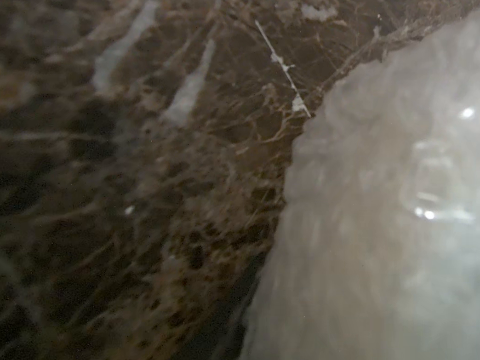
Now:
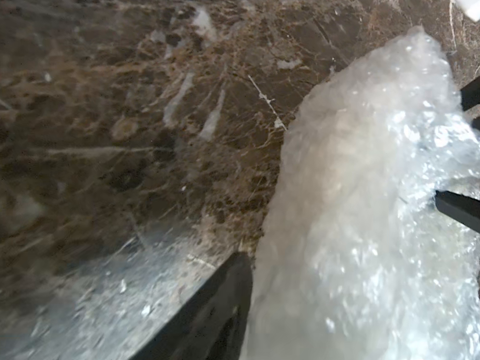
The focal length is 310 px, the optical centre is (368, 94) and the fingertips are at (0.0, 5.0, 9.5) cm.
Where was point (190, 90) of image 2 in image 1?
[150, 33]
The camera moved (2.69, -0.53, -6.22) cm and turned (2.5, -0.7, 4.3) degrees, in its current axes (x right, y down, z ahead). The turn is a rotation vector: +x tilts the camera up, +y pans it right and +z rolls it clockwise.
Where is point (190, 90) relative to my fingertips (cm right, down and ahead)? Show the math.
Match in image 1: (150, 33)
Lens distortion: small
Corrected for the turn = (150, 33) rotated by (-2.5, 0.7, -4.3) degrees = (154, 63)
Shift in x = 154 - 190 = -36 px
Pixels from centre = 154 - 368 = -214 px
Depth = (focal length * move right - pixels from centre * move ahead) / shift = (310 * 2.69 - (-214) * (-6.22)) / (-36) = (833.9 - 1331.08) / (-36) = -497.18 / (-36) = 13.8 cm
Right of the camera = (x - centre x) * depth / focal length = (190 - 368) * 13.8 / 310 = -7.9 cm
Down from the camera = (y - centre y) * depth / focal length = (90 - 94) * 13.8 / 310 = -0.2 cm
Offset = (right, down, depth) - fingertips = (-7.9, -0.2, 13.8) - (0.0, 5.0, 9.5) = (-7.9, -5.2, 4.3) cm
Would closing now pinch that exact spot? no
